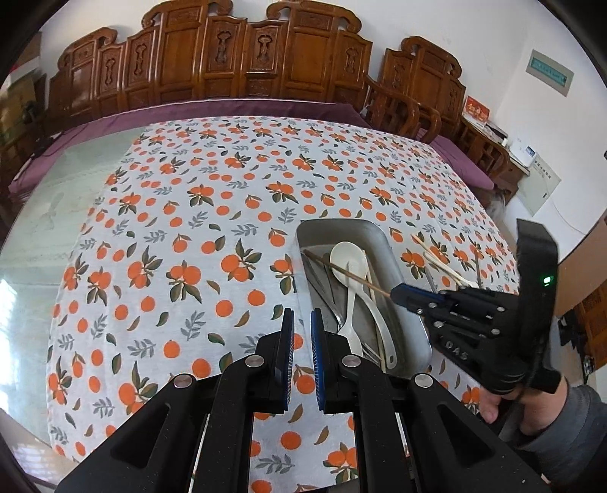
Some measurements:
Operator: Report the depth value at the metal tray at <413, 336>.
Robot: About 24.9 cm.
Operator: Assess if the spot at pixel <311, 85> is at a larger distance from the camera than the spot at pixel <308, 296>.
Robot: Yes.
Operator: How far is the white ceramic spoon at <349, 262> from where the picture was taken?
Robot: About 30.7 cm.
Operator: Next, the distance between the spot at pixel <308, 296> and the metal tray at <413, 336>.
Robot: About 13.9 cm.
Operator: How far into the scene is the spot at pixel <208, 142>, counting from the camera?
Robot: About 46.7 cm.
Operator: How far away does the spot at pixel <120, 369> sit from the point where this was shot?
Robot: About 18.4 cm.
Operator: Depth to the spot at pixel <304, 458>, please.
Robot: About 17.6 cm.
